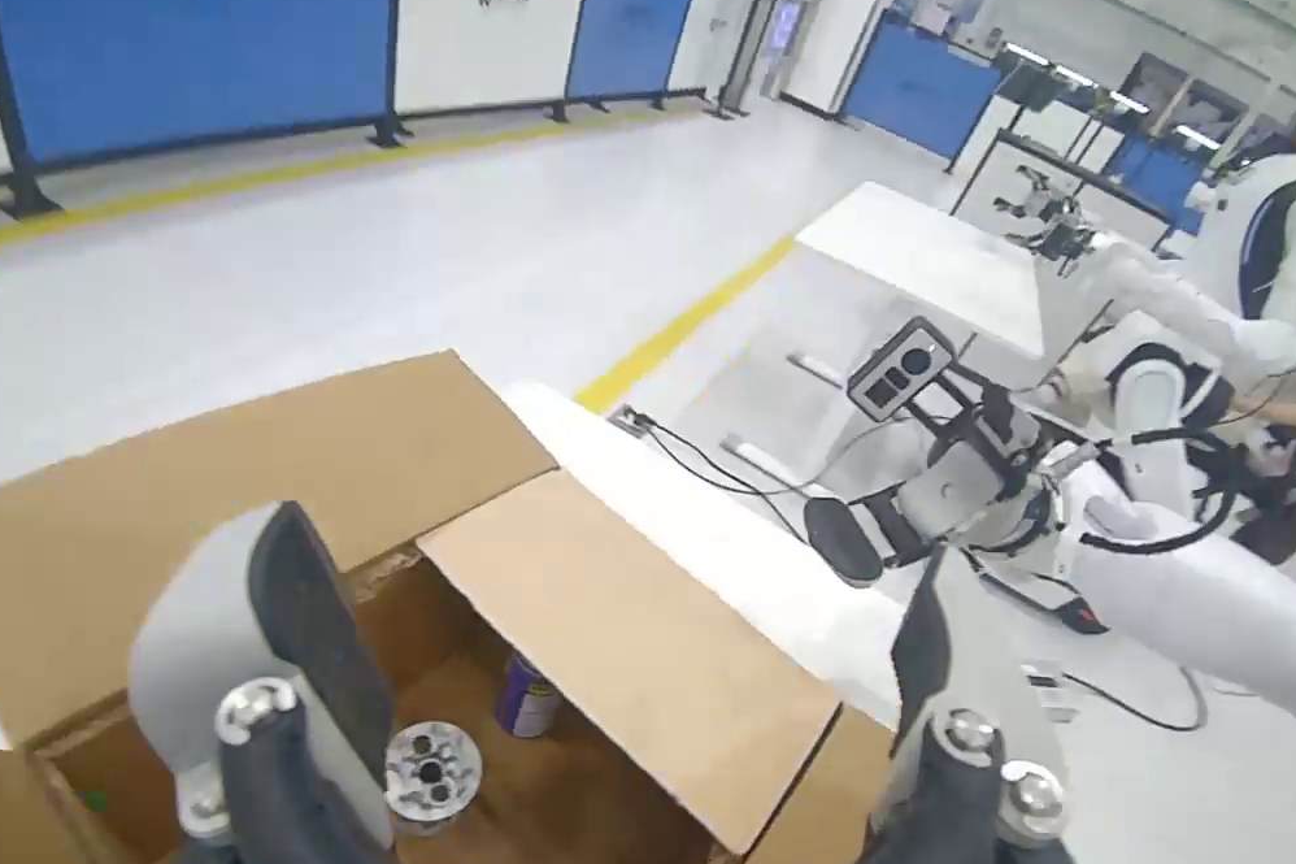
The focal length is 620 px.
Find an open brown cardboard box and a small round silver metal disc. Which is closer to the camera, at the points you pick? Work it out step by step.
Open brown cardboard box: pixel (165, 457), depth ≈ 31.5 cm
Small round silver metal disc: pixel (434, 769), depth ≈ 39.7 cm
Comparison: 31.5 < 39.7
Closer to the camera: open brown cardboard box
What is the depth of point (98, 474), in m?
0.296
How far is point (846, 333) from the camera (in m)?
2.717
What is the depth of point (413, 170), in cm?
266.7
